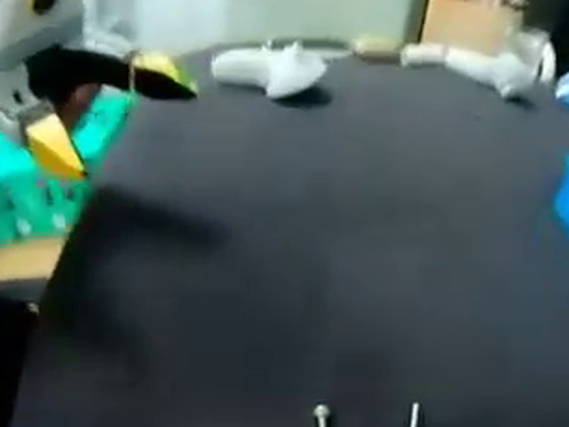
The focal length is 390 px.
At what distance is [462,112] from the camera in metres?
0.408

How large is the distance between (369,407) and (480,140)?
30.2 cm

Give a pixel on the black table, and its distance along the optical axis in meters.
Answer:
(270, 281), 0.236 meters

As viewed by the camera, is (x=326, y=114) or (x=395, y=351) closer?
(x=395, y=351)

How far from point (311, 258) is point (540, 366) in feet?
0.511

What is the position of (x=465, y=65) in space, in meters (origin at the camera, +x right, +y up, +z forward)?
(0.238, 0.217, 0.485)

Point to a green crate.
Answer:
(19, 188)

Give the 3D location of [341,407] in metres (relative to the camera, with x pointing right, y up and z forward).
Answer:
(0.025, -0.094, 0.174)

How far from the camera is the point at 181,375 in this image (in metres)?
0.191

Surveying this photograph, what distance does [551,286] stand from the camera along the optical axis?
0.726 ft

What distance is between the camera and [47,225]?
1355 millimetres

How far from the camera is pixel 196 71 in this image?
19.45 inches

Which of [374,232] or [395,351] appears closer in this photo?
[395,351]

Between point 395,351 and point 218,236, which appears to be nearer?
point 395,351

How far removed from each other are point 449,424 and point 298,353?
0.087m

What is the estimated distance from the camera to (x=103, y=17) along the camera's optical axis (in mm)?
1559

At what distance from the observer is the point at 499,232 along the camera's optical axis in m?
0.261

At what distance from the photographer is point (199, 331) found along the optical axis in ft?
0.693

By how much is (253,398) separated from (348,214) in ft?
0.481
